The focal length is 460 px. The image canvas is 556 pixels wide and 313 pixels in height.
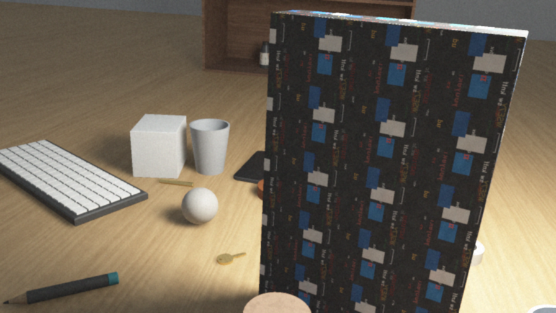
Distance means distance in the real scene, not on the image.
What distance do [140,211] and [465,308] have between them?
1.628 ft

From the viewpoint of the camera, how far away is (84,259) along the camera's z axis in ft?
2.010

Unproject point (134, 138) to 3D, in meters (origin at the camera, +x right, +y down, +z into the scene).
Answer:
(-0.261, -0.032, 0.832)

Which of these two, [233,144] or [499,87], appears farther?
[233,144]

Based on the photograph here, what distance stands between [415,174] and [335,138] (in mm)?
75

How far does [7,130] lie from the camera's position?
41.77 inches

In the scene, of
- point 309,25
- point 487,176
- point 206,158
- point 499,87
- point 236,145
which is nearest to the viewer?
point 499,87

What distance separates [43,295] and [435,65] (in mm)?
486

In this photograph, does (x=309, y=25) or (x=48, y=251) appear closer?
(x=309, y=25)

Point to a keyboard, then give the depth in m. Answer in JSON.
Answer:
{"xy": [67, 182], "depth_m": 0.790}

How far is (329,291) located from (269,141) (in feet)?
0.536

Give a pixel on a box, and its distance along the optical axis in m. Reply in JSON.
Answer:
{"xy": [159, 146], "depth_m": 0.838}

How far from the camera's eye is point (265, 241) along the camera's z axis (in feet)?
1.582

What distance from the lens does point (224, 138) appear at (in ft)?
2.840

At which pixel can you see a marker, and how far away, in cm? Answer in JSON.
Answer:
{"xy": [65, 289], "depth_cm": 53.7}

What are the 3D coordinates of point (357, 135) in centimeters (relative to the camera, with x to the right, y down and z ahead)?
(6.8, -1.8, 39.6)

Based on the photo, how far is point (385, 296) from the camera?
16.98 inches

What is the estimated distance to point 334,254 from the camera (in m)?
0.445

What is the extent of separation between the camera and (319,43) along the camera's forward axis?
0.386 meters

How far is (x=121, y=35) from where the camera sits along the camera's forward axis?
2571 millimetres
